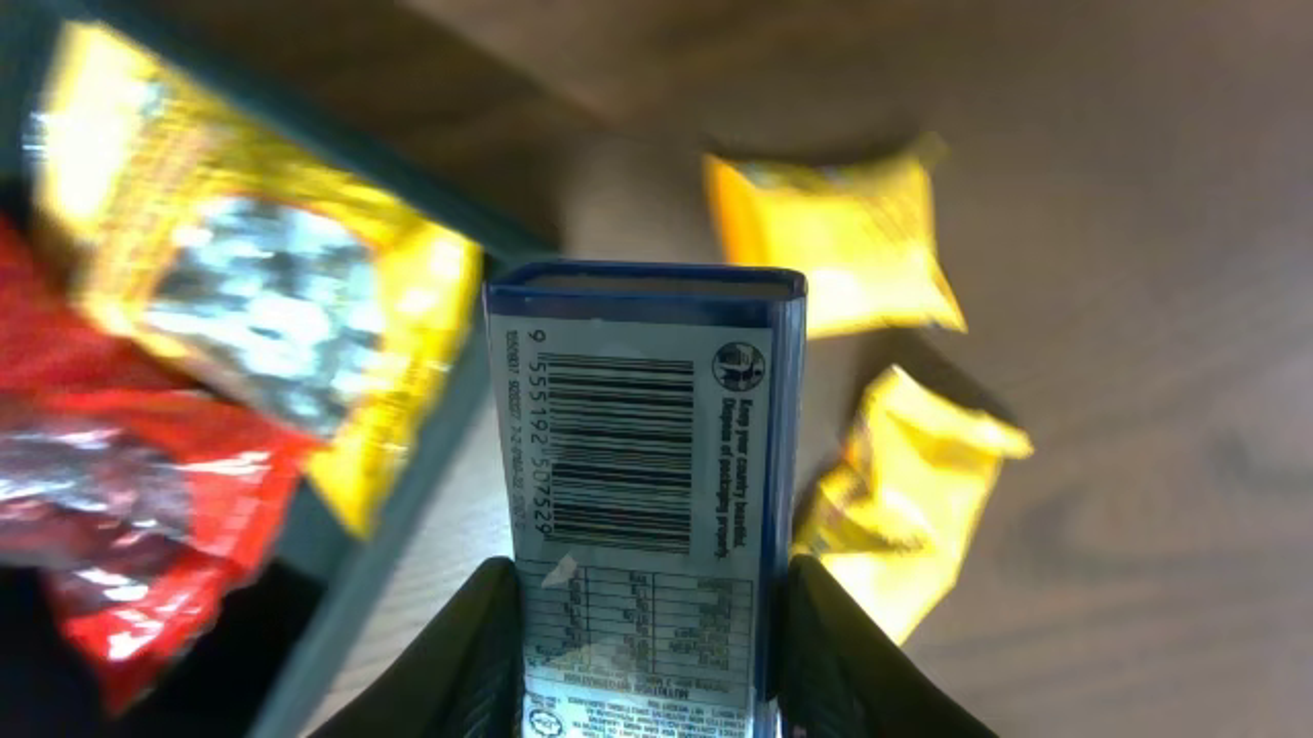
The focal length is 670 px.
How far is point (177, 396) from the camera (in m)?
0.212
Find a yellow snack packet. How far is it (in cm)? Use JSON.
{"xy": [831, 222], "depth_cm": 20.8}
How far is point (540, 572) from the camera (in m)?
0.090
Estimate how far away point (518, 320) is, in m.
0.081
